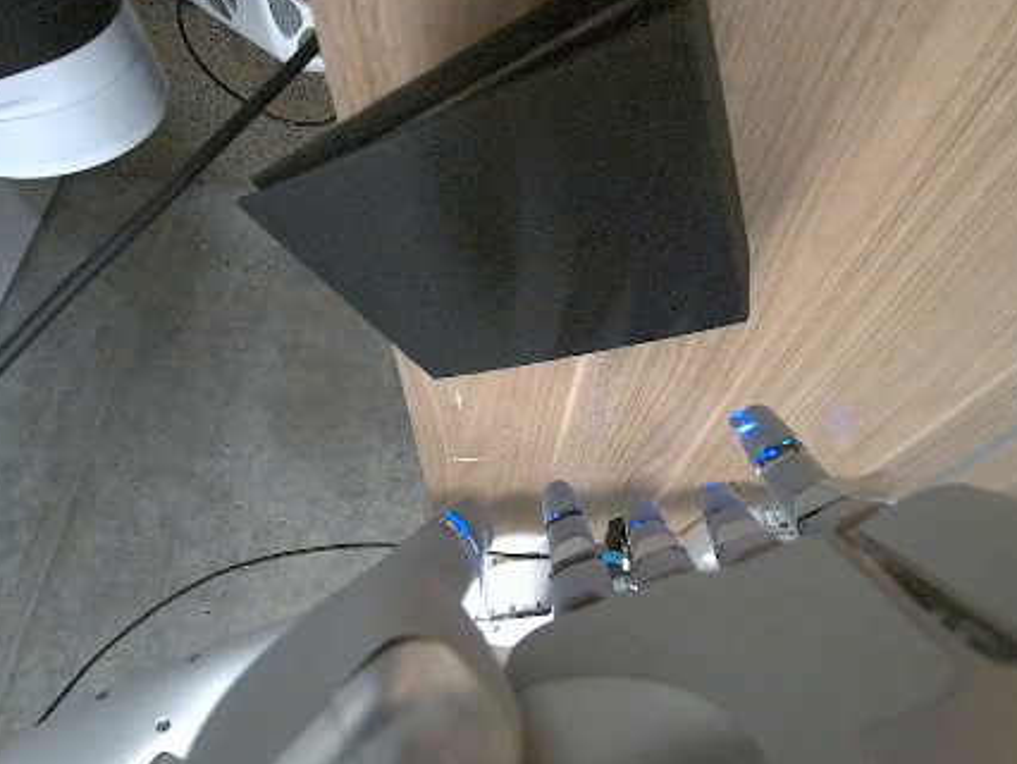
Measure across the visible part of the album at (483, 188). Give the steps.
Physical size ≈ 17.3 cm
Endpoints: (266, 230), (728, 142)
Apparent size = √((728 − 266)² + (230 − 142)²) = 470 px
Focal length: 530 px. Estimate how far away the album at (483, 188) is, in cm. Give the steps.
Depth = focal length × physical size / apparent size = 530 × 17.3 / 470 = 19.5 cm
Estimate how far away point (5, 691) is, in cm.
76.7
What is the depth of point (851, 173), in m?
0.215
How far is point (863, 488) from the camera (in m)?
0.508
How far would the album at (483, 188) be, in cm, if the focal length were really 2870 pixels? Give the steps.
Depth = focal length × physical size / apparent size = 2870 × 17.3 / 470 = 105.6 cm
